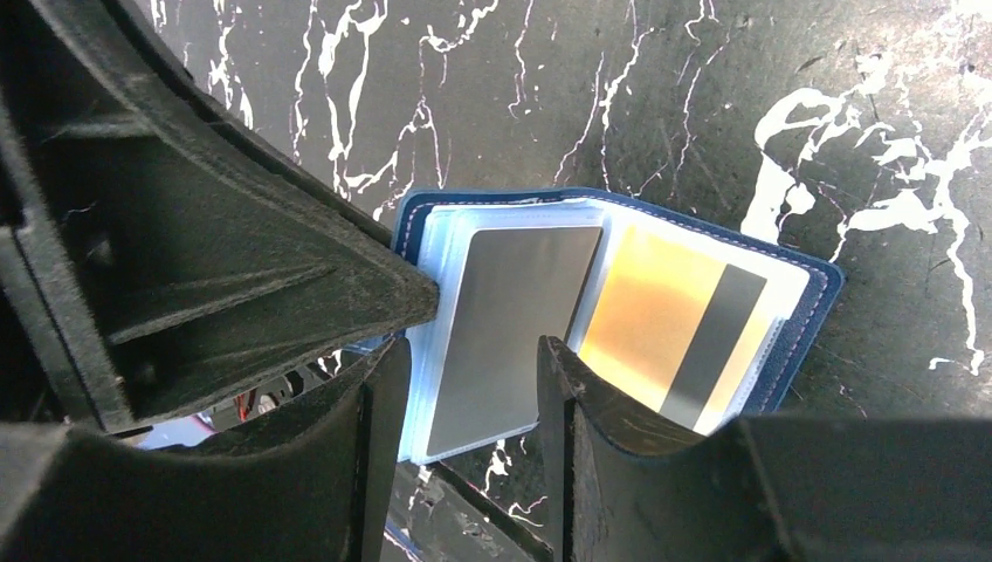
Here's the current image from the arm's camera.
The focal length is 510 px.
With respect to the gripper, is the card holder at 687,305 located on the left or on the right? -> right
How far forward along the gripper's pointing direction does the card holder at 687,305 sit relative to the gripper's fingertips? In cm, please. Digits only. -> 2.1
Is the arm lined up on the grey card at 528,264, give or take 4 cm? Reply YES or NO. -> YES
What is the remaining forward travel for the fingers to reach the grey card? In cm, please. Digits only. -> 2.4
